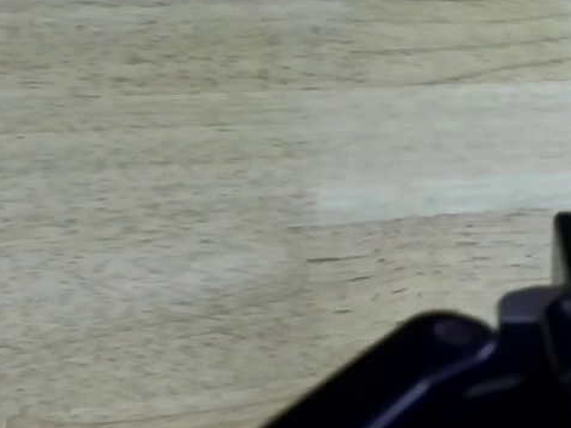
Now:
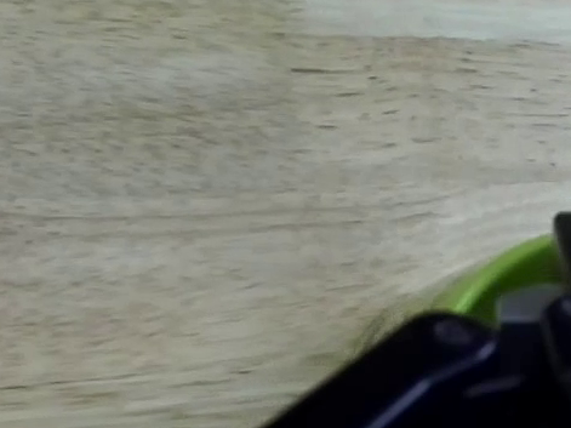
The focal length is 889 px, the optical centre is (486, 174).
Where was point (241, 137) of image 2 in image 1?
[266, 329]
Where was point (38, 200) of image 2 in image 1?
[90, 408]
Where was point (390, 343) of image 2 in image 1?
on the gripper
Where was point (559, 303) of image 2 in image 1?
on the gripper
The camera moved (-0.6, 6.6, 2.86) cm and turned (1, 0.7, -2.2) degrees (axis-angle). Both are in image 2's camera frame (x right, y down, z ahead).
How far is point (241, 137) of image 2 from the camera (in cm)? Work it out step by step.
Match in image 1: (266, 329)
Lens distortion: small
Corrected for the turn = (266, 329) rotated by (-1, -0.7, 2.2) degrees = (248, 337)
Parallax in y = 337 − 137 = 200 px
Pixels from centre = 337 − 174 = 163 px
Depth = (focal length × move down − pixels from centre × move ahead) / parallax = (889 × 6.6 − 163 × 2.86) / 200 = (5867.4 − 466.18) / 200 = 5401.22 / 200 = 27.0 cm
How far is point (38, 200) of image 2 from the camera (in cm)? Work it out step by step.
Match in image 1: (90, 408)
Lens distortion: small
Corrected for the turn = (90, 408) rotated by (-1, -0.7, 2.2) degrees = (66, 410)
Parallax in y = 410 − 200 = 210 px
Pixels from centre = 410 − 174 = 236 px
Depth = (focal length × move down − pixels from centre × move ahead) / parallax = (889 × 6.6 − 236 × 2.86) / 210 = (5867.4 − 674.96) / 210 = 5192.44 / 210 = 24.7 cm
